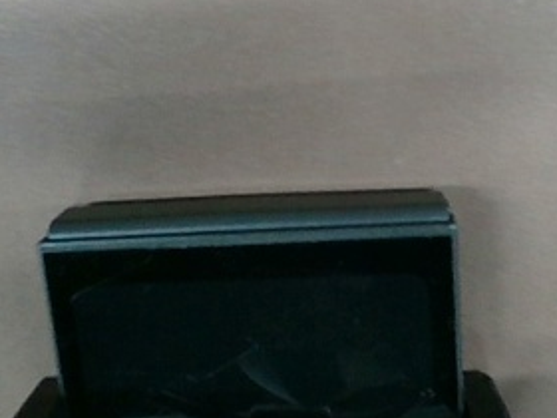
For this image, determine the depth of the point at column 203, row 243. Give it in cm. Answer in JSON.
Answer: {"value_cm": 12.9}
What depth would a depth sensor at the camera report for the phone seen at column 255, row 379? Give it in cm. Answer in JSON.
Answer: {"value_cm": 13.5}
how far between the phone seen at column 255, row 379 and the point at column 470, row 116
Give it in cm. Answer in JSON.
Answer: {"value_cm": 5.9}
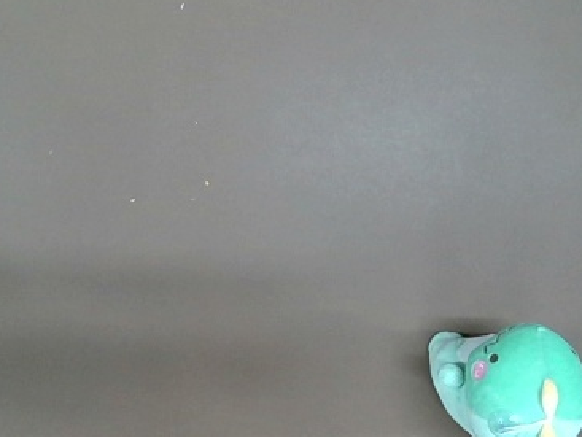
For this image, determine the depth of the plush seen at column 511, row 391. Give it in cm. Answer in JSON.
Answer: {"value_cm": 48.5}
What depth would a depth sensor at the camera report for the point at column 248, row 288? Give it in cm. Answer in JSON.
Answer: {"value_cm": 65.9}
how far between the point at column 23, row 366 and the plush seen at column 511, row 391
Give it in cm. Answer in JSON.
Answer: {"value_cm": 51.0}
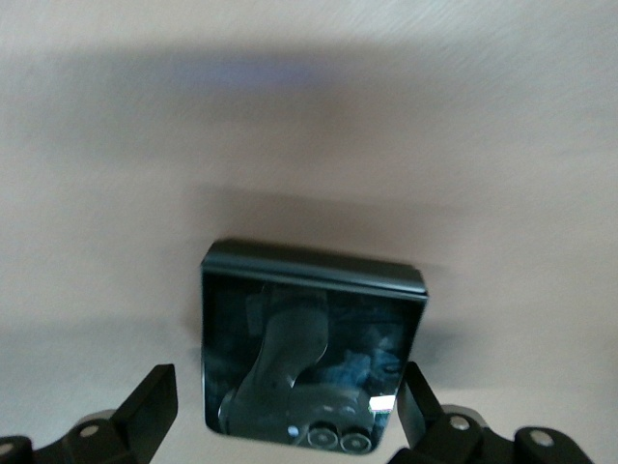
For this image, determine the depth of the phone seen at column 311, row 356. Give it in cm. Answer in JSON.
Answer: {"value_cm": 12.2}
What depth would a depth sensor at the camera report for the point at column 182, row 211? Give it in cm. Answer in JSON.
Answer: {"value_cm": 12.5}
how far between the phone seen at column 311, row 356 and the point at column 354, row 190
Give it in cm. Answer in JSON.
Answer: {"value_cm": 5.5}
